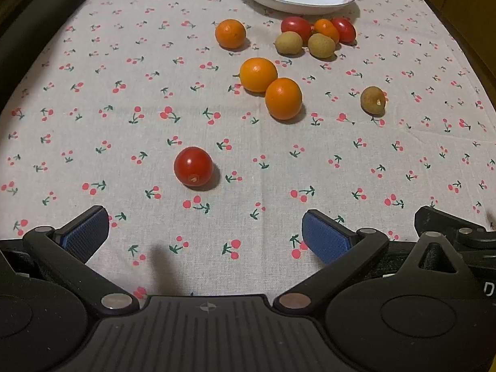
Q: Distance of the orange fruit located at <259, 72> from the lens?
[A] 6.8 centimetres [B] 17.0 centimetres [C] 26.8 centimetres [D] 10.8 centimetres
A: [C] 26.8 centimetres
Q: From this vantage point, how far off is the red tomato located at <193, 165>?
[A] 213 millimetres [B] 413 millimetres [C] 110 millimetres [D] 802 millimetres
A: [A] 213 millimetres
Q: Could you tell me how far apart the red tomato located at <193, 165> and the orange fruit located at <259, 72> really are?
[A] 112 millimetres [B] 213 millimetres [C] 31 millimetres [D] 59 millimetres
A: [A] 112 millimetres
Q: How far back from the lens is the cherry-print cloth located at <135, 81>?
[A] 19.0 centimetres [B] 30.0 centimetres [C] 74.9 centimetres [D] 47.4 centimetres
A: [B] 30.0 centimetres
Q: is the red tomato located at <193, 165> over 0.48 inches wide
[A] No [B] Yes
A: [B] Yes
